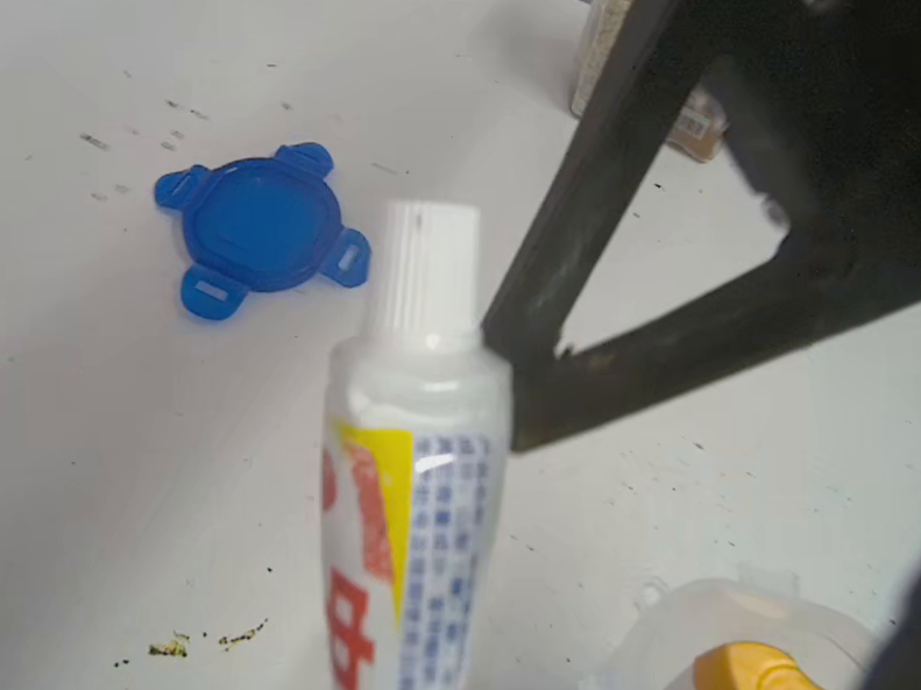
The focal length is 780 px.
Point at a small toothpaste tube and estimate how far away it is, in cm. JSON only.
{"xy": [413, 604], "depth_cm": 8.1}
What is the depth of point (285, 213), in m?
0.42
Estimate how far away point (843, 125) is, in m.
0.12
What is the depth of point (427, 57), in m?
0.52
